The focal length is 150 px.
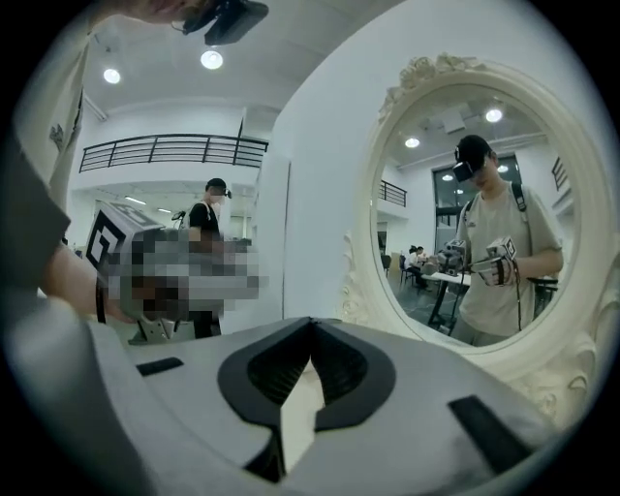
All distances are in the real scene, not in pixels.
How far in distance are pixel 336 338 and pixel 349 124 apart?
66.6 cm

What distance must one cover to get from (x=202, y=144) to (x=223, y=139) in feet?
1.716

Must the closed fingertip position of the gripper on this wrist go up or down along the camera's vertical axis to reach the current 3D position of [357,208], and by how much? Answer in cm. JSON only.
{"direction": "up", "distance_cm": 16.0}

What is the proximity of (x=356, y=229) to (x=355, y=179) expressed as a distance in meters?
0.167

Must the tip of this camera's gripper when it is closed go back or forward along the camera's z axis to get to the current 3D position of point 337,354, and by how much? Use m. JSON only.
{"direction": "back", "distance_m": 0.035}

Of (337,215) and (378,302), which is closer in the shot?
(378,302)

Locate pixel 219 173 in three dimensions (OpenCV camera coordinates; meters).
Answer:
(-2.095, -1.657, 2.887)

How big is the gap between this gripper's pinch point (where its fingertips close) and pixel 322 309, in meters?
0.610

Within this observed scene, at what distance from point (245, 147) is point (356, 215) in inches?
159.14

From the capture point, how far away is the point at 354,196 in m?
0.433

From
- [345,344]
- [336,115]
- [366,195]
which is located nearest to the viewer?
[345,344]

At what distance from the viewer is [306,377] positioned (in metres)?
0.332

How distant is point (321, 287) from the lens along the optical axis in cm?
67.9

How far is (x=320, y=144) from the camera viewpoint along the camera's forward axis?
696mm

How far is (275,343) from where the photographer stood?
0.066 metres

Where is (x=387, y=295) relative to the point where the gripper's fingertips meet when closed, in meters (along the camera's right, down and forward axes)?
(0.208, 0.078, 0.232)

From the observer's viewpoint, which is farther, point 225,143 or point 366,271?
point 225,143

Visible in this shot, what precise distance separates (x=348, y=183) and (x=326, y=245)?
0.274m

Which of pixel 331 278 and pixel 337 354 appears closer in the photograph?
pixel 337 354

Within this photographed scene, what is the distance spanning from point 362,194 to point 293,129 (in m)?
1.349

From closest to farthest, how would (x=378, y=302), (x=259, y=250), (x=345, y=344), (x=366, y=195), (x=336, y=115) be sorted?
(x=345, y=344) < (x=378, y=302) < (x=366, y=195) < (x=336, y=115) < (x=259, y=250)

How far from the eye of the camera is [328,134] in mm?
610

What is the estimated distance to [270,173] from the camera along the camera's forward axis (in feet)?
3.877

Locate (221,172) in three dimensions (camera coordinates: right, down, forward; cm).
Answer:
(-205.5, -168.3, 290.2)

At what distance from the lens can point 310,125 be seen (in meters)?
0.831

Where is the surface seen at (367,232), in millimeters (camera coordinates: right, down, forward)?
(164, -34, 397)

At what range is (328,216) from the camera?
24.48 inches
